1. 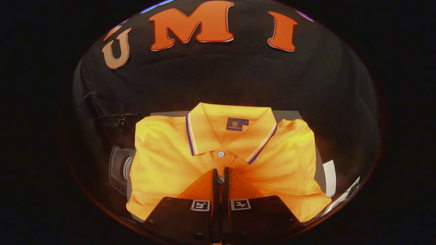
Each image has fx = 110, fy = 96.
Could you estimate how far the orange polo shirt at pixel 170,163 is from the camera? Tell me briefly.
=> Approximately 0.159 meters.
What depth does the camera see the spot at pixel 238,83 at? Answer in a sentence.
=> The camera is 0.546 meters from the spot at pixel 238,83.
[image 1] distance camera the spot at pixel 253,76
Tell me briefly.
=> 0.506 meters.
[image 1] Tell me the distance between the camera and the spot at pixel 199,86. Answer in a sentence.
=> It's 0.554 meters away.
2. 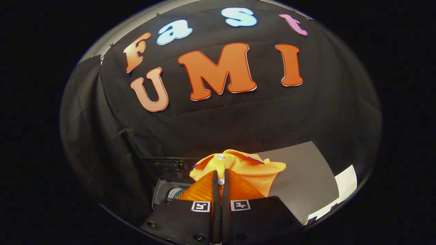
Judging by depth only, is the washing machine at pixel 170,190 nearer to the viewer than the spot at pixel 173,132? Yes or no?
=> yes
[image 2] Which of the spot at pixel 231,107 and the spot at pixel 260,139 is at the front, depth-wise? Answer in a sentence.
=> That would be the spot at pixel 231,107.
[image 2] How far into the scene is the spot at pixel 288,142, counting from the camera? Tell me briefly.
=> Somewhere near 0.781 meters.
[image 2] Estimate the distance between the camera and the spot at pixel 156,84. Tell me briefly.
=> Roughly 0.581 meters.
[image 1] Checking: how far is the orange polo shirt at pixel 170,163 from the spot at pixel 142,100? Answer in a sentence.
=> It comes to 0.695 meters.
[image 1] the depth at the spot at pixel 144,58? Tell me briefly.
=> Estimated at 0.356 meters.
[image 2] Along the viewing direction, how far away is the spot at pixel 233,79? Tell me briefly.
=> Around 0.547 meters.
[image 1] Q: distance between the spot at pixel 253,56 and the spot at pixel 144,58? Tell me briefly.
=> Around 0.547 meters.
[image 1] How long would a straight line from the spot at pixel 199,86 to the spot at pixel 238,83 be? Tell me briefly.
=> Roughly 0.205 meters.
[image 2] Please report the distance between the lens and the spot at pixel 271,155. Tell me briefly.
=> About 0.329 meters from the camera.
